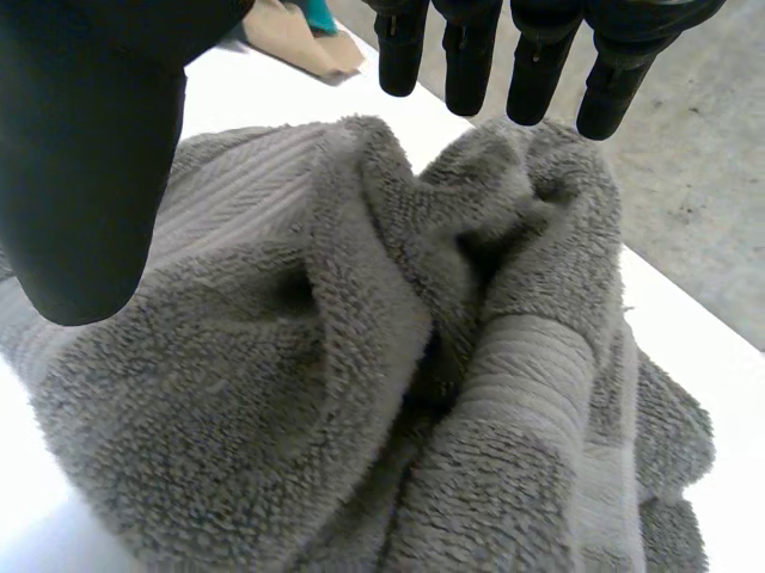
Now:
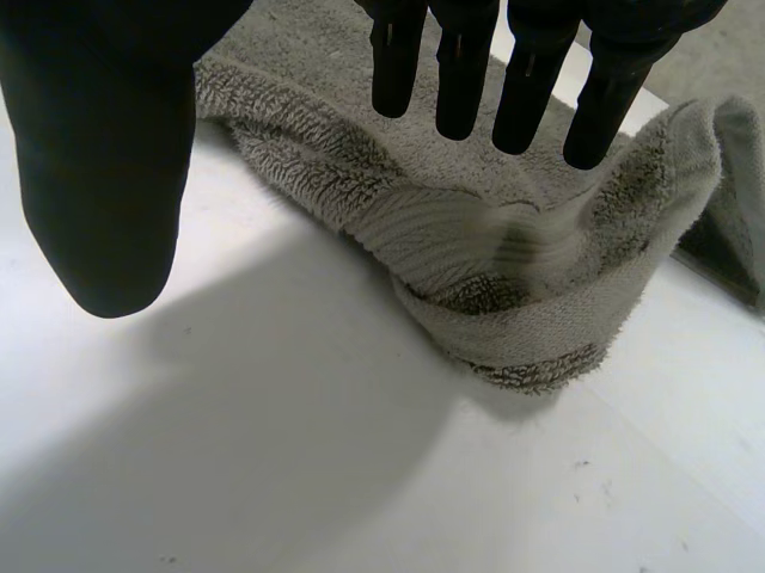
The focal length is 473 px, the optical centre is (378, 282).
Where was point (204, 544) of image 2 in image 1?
out of view
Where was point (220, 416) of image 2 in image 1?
out of view
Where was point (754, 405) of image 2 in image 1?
out of view
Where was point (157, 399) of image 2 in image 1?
out of view
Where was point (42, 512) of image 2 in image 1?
out of view
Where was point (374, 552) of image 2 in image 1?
out of view
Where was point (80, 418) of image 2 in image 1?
out of view
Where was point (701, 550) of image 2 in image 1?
out of view
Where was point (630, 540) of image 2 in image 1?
out of view
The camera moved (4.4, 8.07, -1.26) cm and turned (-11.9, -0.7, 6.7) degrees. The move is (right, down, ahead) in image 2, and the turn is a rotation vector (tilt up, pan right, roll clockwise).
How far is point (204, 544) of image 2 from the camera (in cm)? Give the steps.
In image 1: out of view, so can't triangulate
Depth ~ 11.4 cm
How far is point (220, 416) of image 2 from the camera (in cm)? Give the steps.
In image 1: out of view, so can't triangulate
Depth ~ 13.0 cm
